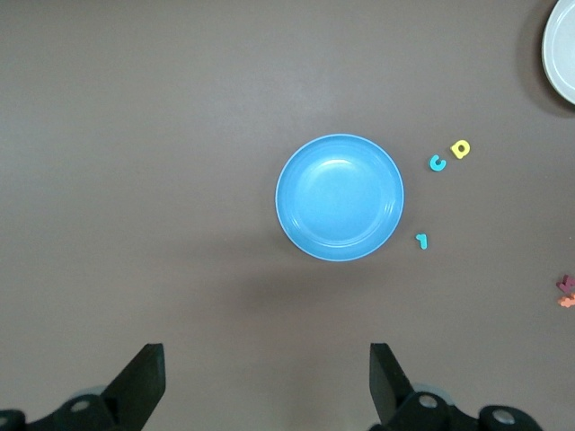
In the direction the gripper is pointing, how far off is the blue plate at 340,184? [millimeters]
396
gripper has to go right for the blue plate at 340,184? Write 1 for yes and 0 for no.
1
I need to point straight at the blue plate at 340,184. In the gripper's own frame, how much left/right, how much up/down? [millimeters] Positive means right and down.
[88, -83]
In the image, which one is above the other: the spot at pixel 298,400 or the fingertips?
the fingertips
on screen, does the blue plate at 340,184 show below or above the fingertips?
above
